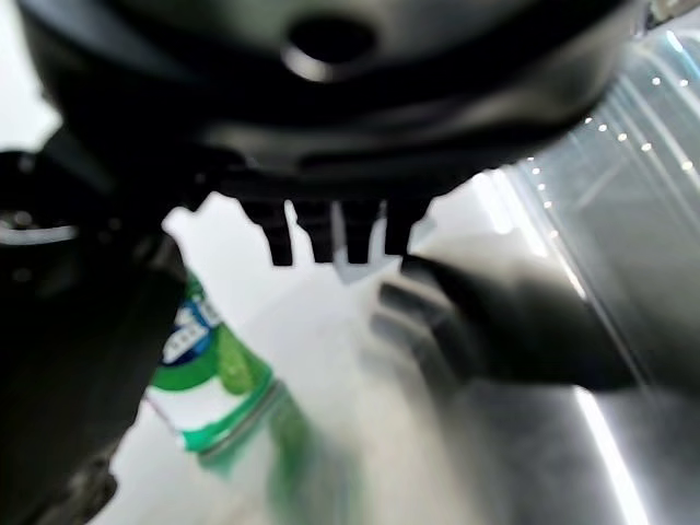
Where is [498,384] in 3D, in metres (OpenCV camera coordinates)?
(0.037, 0.027, 0.081)

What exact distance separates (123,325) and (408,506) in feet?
0.212

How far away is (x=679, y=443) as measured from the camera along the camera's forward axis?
0.184 ft

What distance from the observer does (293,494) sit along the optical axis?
8.4cm

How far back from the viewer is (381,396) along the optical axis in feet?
0.321

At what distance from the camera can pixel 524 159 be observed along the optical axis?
6.1 cm

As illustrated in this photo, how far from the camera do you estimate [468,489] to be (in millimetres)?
62

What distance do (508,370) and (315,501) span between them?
0.185 feet

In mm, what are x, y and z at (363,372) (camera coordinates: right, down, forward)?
(5, 34, 115)

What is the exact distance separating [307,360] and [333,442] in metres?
0.062

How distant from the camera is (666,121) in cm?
15.1

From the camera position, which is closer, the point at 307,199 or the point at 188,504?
the point at 307,199

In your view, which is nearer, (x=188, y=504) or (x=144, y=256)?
(x=144, y=256)

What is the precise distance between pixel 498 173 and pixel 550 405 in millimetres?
173

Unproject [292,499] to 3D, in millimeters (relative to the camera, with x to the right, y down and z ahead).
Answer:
(-14, 57, 83)

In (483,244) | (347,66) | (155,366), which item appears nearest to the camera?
(347,66)

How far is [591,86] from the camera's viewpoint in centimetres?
5.1

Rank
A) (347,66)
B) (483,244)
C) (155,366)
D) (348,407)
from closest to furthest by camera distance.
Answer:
(347,66)
(155,366)
(348,407)
(483,244)

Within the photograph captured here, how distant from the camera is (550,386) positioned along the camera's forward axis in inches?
2.97

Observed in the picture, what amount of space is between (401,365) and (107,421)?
0.076 m

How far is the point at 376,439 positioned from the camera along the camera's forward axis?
8.4 centimetres

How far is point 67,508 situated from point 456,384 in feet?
0.313

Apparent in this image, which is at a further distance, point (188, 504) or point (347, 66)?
point (188, 504)
